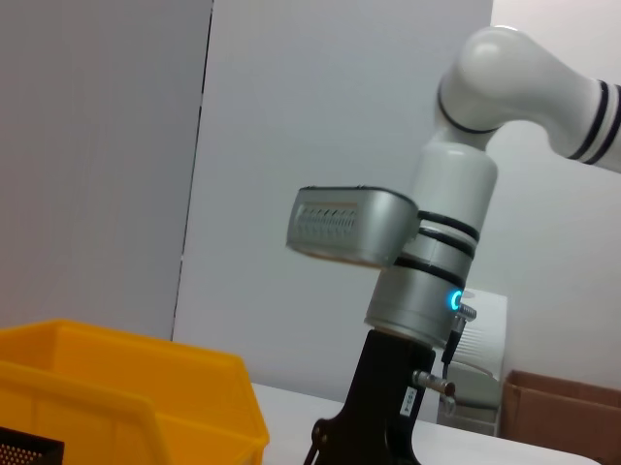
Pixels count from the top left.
The camera is separated from the trash can located at <126, 397> by 36.5 cm.
Of point <100, 438> and point <215, 338>, the lower depth value goes to point <100, 438>.
The distance from the camera to point <76, 95> is 63.1 cm.
